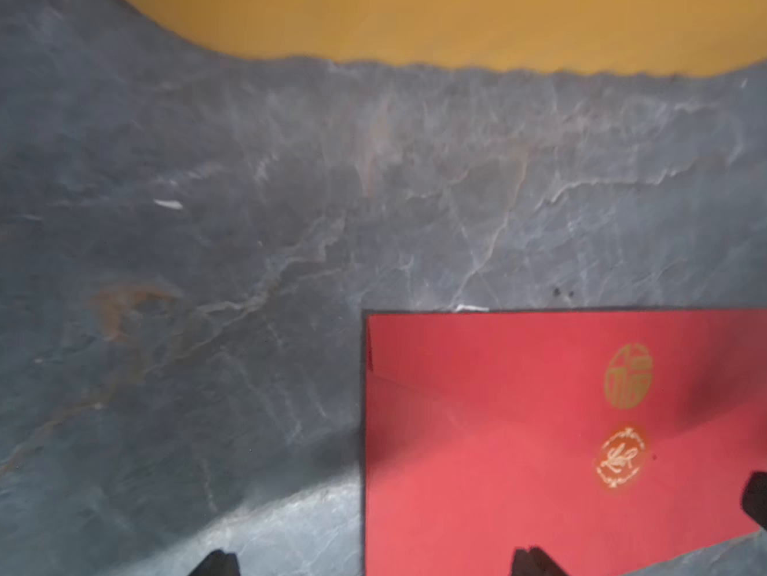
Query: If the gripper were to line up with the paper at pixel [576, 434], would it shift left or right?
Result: right
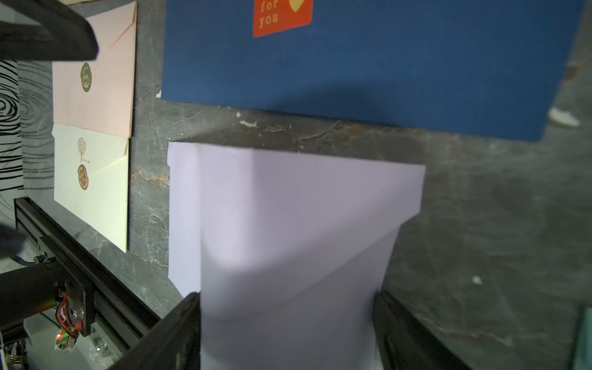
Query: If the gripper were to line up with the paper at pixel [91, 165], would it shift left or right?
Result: left
